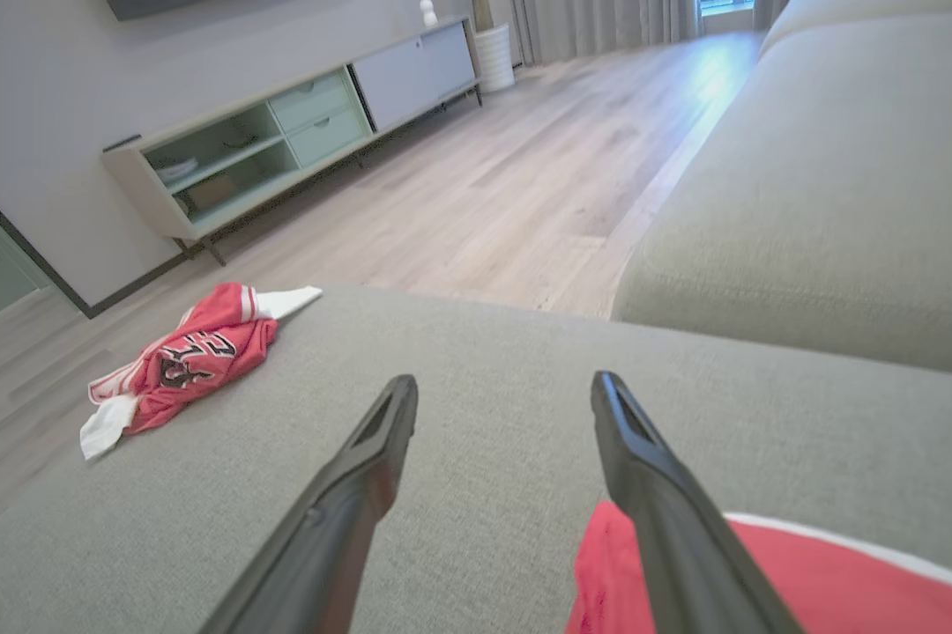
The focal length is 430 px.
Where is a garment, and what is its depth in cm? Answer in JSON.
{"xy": [212, 349], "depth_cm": 40.6}
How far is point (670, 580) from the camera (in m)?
0.06
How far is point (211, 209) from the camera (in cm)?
182.8
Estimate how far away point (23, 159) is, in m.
1.47
